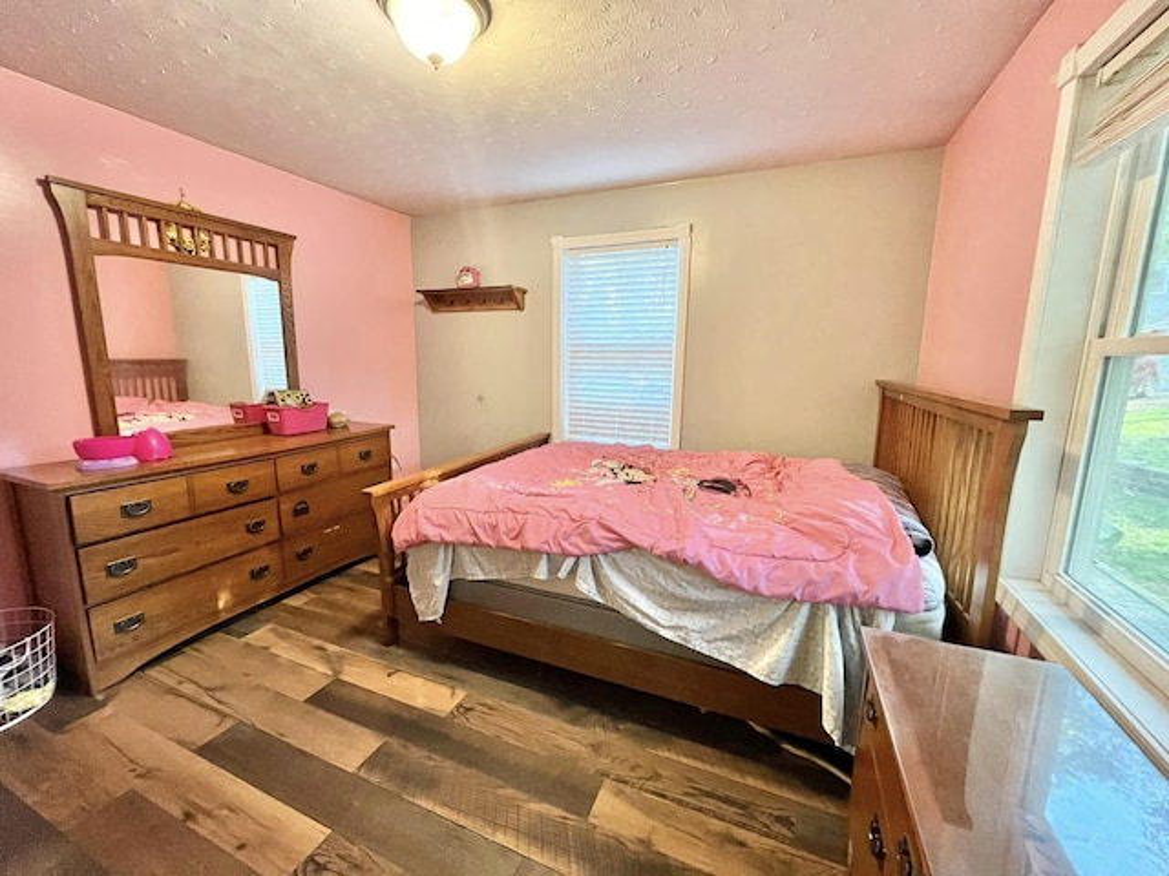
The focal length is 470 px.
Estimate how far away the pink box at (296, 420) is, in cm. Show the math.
Endpoints: (265, 421), (328, 417)
Actual size ≈ 35.3 cm
Size in pixels = √((328 - 265)² + (421 - 417)²) = 63 px
Distance from the camera = focal length · actual size / size in pixels = 470 · 35.3 / 63 = 263.3 cm
